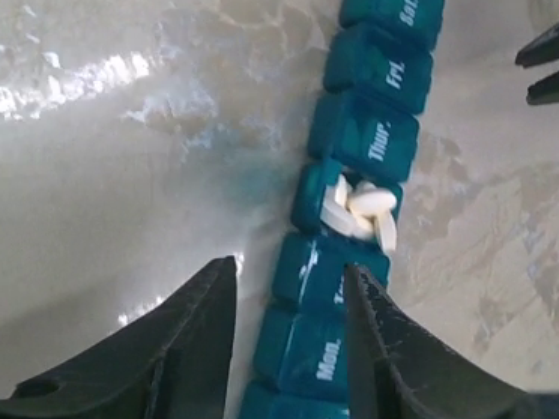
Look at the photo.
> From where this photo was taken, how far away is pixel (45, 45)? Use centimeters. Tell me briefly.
The distance from the camera to pixel (45, 45) is 18.7 cm.
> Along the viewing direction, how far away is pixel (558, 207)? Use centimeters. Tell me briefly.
From the lens, pixel (558, 207) is about 32.4 cm away.
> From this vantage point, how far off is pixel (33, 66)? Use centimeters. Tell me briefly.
Looking through the camera, pixel (33, 66) is about 18.6 cm away.
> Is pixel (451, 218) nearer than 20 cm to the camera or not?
no
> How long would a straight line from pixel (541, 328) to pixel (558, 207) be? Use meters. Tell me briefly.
A straight line from pixel (541, 328) to pixel (558, 207) would be 0.068 m long.
